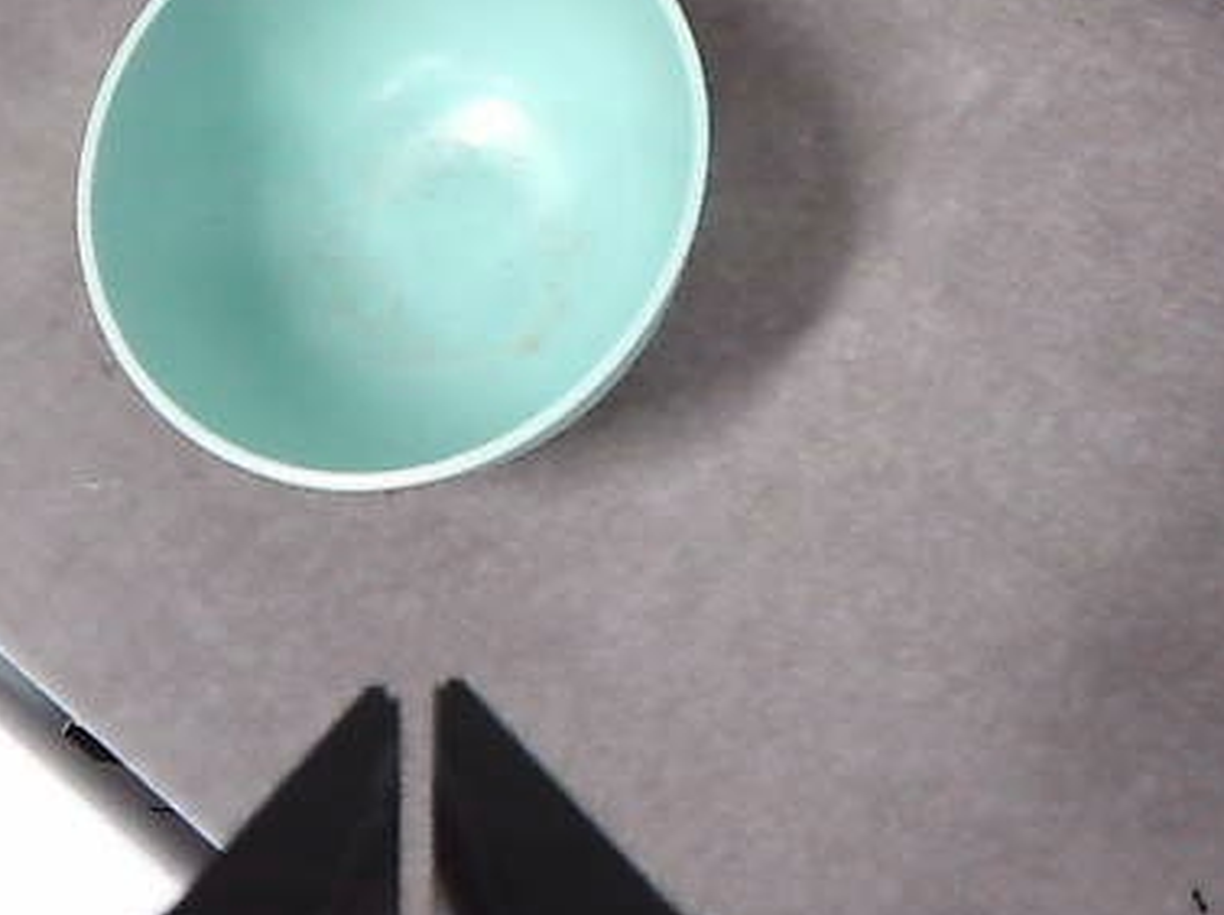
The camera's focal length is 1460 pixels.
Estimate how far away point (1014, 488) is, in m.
0.27
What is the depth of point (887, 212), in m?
0.29
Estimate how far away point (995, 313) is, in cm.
28.1
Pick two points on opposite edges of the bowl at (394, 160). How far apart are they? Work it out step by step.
True size ≈ 11.6 cm
Opposite edges: (82, 175), (706, 175)
Size in the image = 706 - 82 = 624 px
